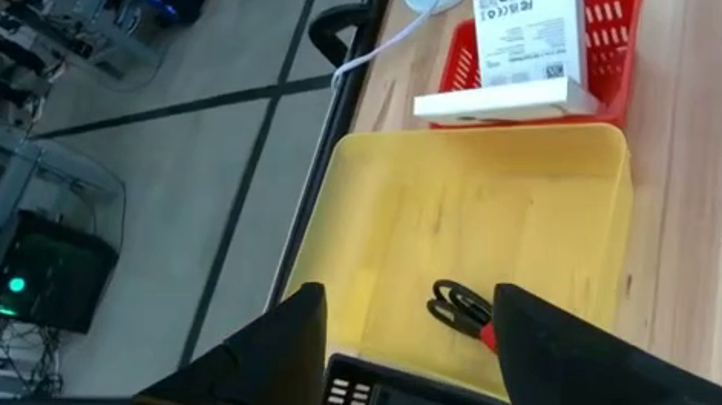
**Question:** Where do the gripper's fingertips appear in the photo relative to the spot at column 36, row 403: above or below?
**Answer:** Above.

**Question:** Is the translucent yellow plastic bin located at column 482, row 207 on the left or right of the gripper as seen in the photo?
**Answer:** Right.

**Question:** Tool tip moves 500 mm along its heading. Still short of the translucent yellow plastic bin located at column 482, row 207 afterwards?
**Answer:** No.

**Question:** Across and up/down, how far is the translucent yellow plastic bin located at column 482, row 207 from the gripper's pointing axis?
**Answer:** Right 86 mm, down 79 mm.

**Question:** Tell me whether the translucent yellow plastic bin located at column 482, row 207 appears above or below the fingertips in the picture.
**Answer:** Above.

